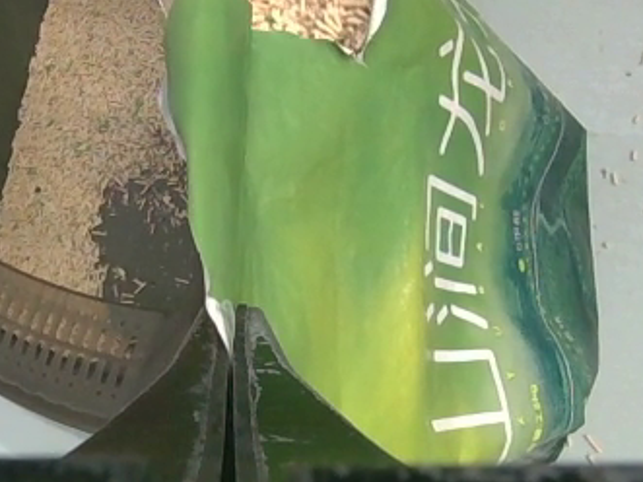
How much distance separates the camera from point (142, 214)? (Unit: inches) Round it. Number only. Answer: 19
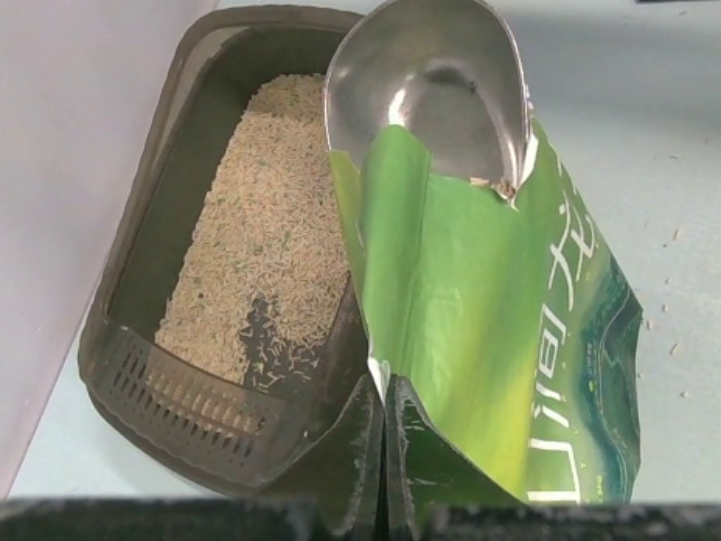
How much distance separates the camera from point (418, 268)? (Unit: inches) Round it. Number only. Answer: 7
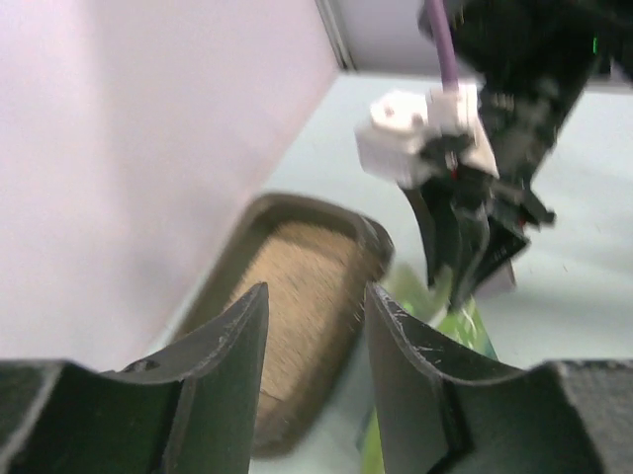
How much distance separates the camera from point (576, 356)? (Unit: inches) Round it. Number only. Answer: 18
